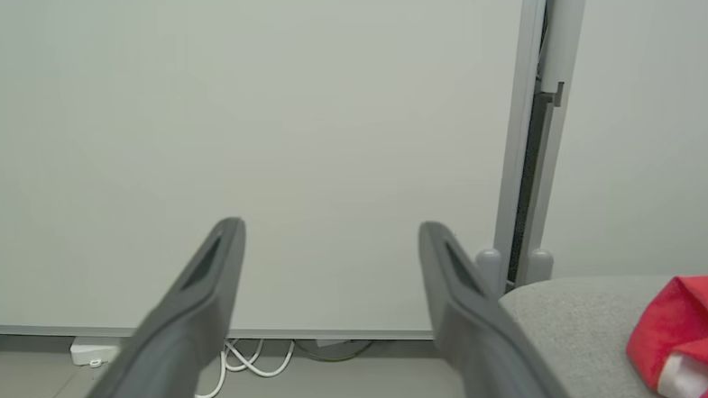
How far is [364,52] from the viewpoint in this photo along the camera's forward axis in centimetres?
60.7

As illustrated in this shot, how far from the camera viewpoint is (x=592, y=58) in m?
0.605

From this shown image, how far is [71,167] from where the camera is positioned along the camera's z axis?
2.206 feet

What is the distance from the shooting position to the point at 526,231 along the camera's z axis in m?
0.714

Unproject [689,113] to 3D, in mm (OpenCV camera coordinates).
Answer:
(470, -121, 627)

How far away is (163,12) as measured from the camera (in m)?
0.589

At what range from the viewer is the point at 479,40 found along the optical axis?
1.965 feet

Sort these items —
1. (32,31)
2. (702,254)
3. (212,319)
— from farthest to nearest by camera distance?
(702,254)
(32,31)
(212,319)

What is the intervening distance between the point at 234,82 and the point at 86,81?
219 mm

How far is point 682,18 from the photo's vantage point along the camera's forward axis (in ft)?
1.908

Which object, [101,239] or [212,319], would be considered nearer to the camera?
[212,319]

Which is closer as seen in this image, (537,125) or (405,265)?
(537,125)

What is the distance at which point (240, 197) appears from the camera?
68.9 cm

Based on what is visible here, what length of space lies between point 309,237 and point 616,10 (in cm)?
53.0

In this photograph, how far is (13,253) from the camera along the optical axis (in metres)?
0.734

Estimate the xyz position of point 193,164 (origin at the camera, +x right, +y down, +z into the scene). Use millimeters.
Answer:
(-247, -53, 669)

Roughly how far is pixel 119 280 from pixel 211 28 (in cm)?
46.1

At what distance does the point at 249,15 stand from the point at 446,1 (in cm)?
26.0

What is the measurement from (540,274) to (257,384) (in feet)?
1.712

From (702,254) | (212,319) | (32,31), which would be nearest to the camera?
(212,319)

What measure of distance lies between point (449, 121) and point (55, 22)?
22.41 inches

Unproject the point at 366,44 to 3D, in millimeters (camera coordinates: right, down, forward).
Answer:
(16, -208, 602)

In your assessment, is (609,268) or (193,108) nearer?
(193,108)
